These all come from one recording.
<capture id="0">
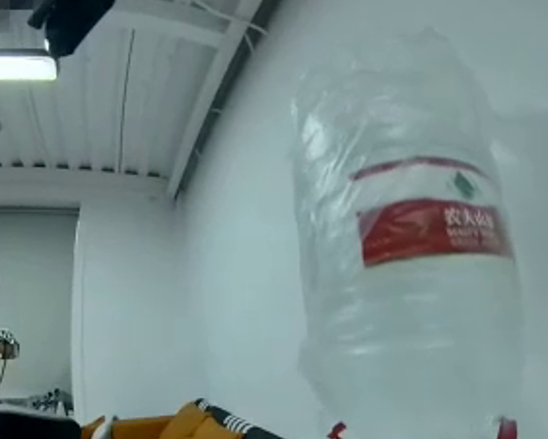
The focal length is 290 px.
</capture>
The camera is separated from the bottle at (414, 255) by 0.8 feet.
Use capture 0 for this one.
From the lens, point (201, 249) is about 7.6 feet away.
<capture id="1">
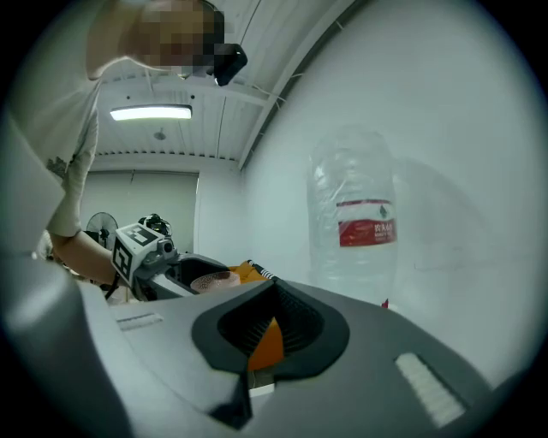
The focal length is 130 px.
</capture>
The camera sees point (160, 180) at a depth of 8.0 feet.
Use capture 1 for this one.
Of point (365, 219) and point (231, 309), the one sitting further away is point (365, 219).
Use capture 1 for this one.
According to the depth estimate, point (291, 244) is 3.7 feet from the camera.
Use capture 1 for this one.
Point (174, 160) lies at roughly 7.9 feet from the camera.
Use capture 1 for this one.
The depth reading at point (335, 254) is 0.9 feet.
